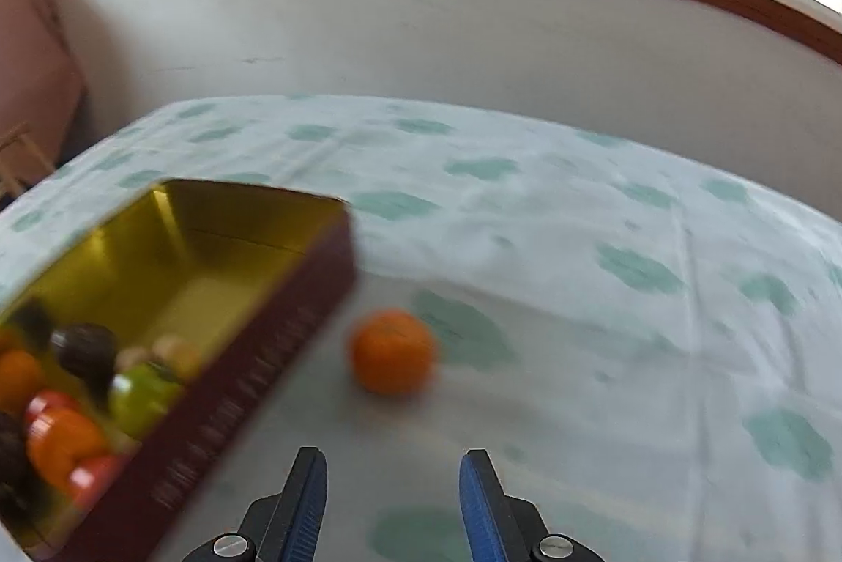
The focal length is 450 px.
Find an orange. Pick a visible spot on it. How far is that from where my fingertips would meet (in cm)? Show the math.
Where the fingertips would meet: pixel (392, 468), depth ≈ 12.9 cm
Orange: pixel (394, 347), depth ≈ 19.4 cm
Ahead = object depth − fingertip depth = 19.4 − 12.9 = 6.5 cm
Right of the fingertips ≈ 0.1 cm
Down from the fingertips ≈ -3.5 cm
Straight-line distance = √(ahead² + right² + down²) = √(6.5² + 0.1² + (-3.5)²) = 7.4 cm
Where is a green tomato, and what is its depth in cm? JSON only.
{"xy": [141, 394], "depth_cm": 18.1}
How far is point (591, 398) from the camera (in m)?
0.203
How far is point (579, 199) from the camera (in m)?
0.338
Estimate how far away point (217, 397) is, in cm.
17.4
